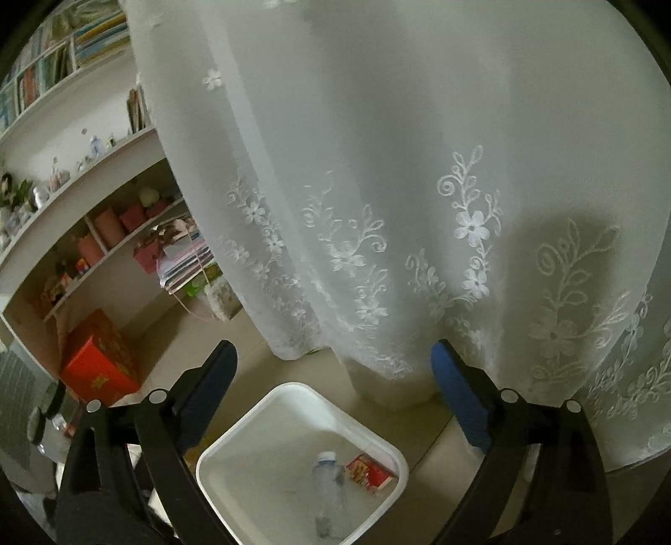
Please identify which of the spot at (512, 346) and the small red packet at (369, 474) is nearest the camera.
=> The spot at (512, 346).
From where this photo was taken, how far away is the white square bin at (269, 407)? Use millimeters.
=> 327 mm.
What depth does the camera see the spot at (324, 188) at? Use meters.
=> 0.204 m.
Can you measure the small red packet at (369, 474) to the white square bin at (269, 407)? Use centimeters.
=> 21.4 cm.
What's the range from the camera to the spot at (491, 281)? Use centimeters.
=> 23.5 cm.
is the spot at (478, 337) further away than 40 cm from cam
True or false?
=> False.
